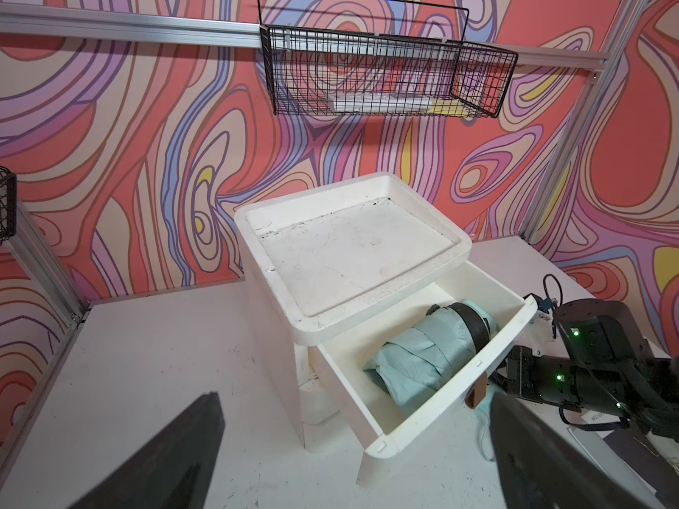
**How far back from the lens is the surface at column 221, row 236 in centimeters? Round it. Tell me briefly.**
Around 65 centimetres.

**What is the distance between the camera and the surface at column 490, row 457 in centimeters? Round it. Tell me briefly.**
Roughly 41 centimetres from the viewpoint.

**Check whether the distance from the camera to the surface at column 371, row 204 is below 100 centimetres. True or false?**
True.

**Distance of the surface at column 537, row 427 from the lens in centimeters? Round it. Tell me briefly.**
Roughly 7 centimetres.

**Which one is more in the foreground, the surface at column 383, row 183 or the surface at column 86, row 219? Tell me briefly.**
The surface at column 383, row 183, I think.

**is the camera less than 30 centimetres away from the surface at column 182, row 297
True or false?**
False.

